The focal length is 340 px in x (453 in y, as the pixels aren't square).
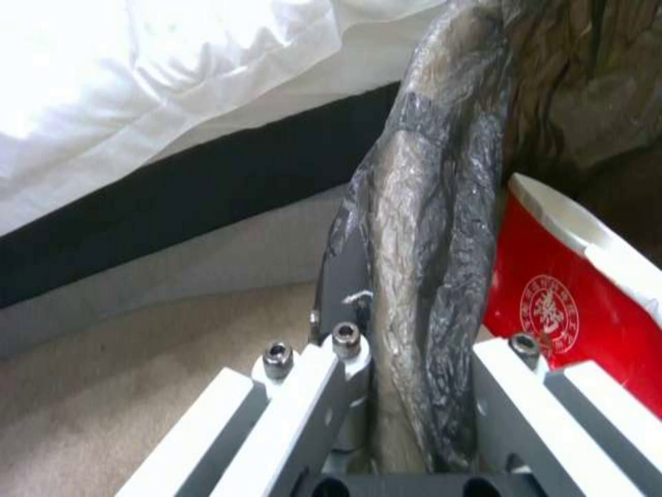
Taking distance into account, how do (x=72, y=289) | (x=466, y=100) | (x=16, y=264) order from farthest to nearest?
(x=72, y=289) > (x=16, y=264) > (x=466, y=100)

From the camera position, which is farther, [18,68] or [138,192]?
[138,192]

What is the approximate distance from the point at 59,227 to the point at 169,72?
9.61 inches

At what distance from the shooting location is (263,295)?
703mm

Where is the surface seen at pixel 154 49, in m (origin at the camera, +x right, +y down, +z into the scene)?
(-0.193, -0.164, 0.359)

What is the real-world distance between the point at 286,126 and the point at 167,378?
0.404 m

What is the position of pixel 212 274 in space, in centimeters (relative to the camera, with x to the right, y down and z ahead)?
(-23.9, 3.4, 66.6)

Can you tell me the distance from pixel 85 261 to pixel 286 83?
360 millimetres

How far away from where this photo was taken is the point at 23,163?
35.5 centimetres

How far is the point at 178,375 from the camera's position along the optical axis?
2.001ft

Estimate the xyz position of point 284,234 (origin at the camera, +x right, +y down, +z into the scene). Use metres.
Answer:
(-0.090, -0.024, 0.629)

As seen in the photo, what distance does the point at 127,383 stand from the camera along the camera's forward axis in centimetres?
60.5

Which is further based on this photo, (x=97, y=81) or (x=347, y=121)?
(x=347, y=121)

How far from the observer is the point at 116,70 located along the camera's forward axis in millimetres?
352

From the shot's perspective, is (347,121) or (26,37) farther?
(347,121)

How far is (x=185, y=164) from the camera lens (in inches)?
18.79

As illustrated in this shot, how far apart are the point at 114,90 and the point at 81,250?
0.224 m

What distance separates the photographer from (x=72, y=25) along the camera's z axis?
1.072 ft

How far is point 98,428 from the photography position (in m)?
0.561

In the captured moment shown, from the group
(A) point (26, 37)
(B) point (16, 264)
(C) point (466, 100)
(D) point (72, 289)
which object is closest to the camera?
(C) point (466, 100)

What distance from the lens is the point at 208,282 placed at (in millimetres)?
678

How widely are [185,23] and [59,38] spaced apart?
0.118 m

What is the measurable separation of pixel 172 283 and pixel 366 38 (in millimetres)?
499
